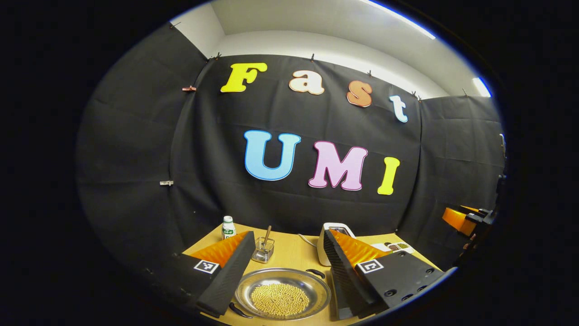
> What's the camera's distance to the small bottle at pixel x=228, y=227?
roughly 50.2 centimetres
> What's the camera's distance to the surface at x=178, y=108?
roughly 71.1 centimetres
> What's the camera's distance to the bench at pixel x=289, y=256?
roughly 54.9 centimetres
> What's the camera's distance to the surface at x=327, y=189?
roughly 84.3 centimetres
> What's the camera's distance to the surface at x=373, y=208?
roughly 85.3 centimetres
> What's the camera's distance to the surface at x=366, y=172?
roughly 84.2 centimetres
